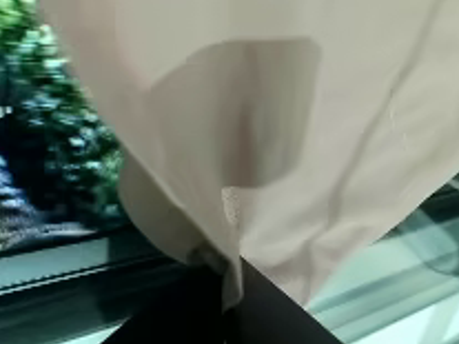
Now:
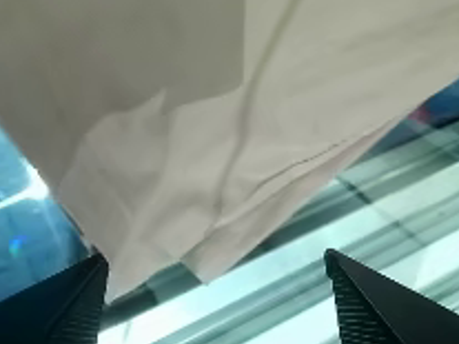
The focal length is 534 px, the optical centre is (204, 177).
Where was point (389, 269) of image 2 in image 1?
[458, 305]
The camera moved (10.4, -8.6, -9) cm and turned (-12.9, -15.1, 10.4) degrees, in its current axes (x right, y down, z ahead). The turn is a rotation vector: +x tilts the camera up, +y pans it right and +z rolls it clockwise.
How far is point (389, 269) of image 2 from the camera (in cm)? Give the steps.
In image 1: (458, 305)
Lens distortion: small
Without the rotation = (458, 305) rotated by (12.9, 15.1, -10.4) degrees = (664, 125)
Disparity in x = 664 - 389 = 275 px
Pixels from centre = 664 - 204 = 460 px
Depth = (focal length * move right - pixels from centre * move ahead) / disparity = (534 * 10.4 - 460 * (-9)) / 275 = (5553.6 - (-4140)) / 275 = 9693.6 / 275 = 35.2 cm
